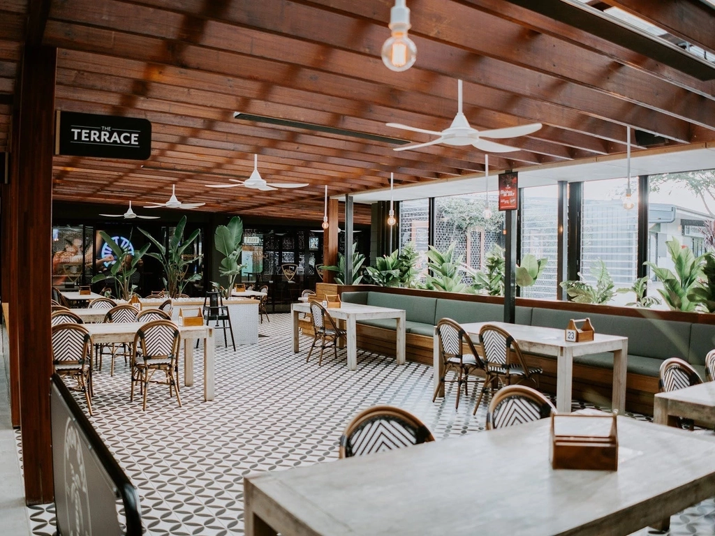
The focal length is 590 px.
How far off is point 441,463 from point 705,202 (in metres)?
7.96

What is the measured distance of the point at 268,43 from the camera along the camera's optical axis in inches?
153

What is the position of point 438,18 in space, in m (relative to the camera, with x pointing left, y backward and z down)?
(-0.48, -3.48, -1.48)

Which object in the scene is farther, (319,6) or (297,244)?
(297,244)

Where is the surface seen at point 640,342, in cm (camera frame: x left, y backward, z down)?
(-323, -671, 85)

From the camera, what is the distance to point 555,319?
770cm

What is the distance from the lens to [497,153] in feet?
26.5

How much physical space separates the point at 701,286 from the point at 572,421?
17.8 ft

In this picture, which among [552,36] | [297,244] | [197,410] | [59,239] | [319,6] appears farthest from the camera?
[297,244]

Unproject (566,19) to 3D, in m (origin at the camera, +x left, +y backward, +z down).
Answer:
(-1.10, -3.10, -1.31)

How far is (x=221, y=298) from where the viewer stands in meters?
10.2

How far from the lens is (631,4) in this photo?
3193mm

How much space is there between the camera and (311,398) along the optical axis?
263 inches

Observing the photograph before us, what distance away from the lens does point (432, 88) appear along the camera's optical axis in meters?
4.73

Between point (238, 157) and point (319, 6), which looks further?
point (238, 157)

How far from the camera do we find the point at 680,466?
2299 millimetres

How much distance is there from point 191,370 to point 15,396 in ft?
7.04

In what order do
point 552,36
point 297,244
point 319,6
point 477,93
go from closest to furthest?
1. point 319,6
2. point 552,36
3. point 477,93
4. point 297,244

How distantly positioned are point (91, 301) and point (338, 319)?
4.23 m

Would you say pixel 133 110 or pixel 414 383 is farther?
pixel 414 383

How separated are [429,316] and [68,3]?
7465mm

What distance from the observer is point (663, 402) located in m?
3.45

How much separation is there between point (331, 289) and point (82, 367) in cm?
630
